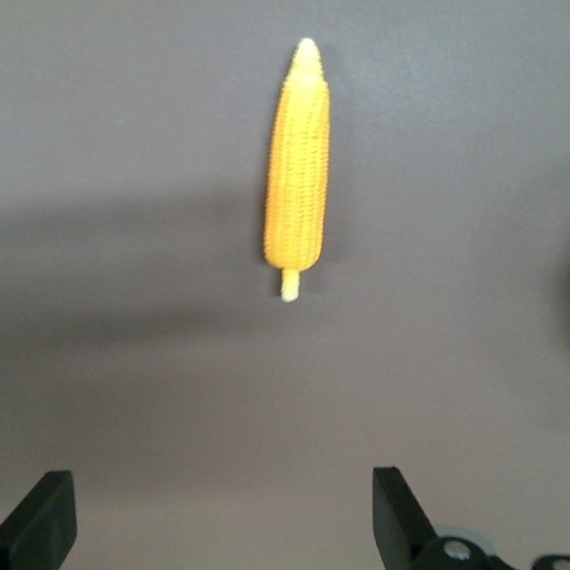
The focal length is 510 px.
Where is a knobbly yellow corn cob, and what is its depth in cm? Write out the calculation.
Location: (299, 156)
Opposite edges: (288, 302), (307, 38)
Size in the image = √((307 - 288)² + (302 - 38)²) = 265 px
Real size ≈ 21.7 cm
Depth = focal length · real size / size in the image = 510 · 21.7 / 265 = 41.8 cm
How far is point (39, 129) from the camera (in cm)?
43.5
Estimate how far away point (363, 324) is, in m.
0.478
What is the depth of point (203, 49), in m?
0.413
